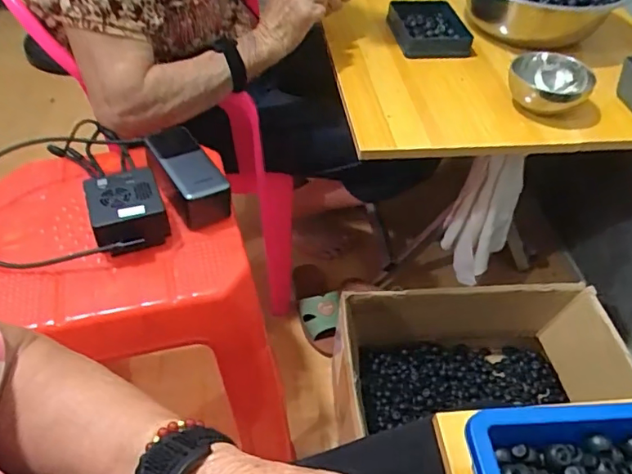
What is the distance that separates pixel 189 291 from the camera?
0.542 meters

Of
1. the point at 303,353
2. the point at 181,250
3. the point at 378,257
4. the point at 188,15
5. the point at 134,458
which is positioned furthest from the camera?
the point at 378,257

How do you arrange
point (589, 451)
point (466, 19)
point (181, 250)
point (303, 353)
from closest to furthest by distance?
point (589, 451) < point (181, 250) < point (466, 19) < point (303, 353)

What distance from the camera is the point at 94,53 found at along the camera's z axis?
63.6 cm

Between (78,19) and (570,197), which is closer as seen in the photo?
(78,19)

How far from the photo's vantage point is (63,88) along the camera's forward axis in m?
1.627

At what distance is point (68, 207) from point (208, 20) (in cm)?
34.3

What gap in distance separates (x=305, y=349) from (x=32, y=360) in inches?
29.17

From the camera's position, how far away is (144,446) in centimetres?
29.0

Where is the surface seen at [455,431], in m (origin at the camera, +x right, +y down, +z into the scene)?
(0.112, 0.155, 0.421)

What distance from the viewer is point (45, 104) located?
1.646 m

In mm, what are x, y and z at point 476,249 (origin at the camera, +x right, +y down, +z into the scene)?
(292, 23, 958)

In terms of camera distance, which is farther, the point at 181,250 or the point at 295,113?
the point at 295,113

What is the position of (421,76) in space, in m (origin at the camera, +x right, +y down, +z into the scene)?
(0.165, -0.251, 0.824)

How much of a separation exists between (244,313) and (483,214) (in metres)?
0.524

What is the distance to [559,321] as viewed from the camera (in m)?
0.961

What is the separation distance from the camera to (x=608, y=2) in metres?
0.809

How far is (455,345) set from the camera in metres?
1.030

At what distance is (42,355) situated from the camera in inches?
13.69

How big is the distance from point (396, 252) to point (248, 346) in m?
0.765

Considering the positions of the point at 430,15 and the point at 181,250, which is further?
the point at 430,15

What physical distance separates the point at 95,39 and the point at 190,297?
0.340m

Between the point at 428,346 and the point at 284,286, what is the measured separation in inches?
12.04
